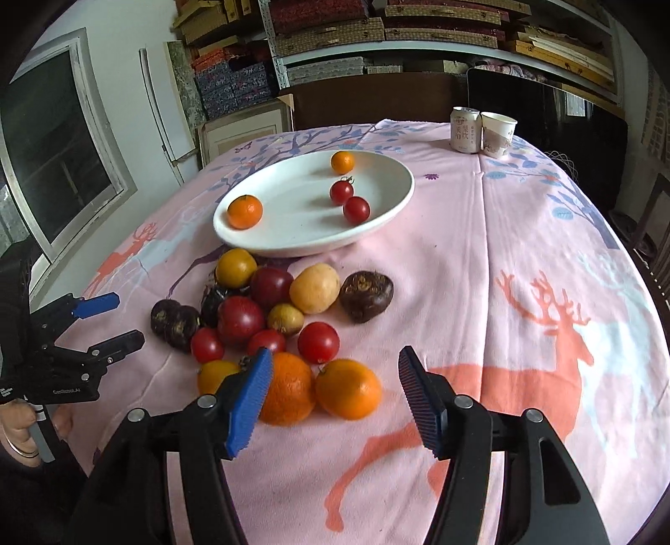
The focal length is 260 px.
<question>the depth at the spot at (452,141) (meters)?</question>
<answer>about 0.424m</answer>
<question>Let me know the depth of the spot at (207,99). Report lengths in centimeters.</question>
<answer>about 118.2cm</answer>
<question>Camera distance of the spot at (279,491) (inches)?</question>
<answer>about 4.5in</answer>
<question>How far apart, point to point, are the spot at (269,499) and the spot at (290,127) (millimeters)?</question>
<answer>about 1396mm</answer>
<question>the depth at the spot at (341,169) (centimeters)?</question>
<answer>about 36.0cm</answer>
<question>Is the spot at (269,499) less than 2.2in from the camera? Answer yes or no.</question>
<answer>no</answer>
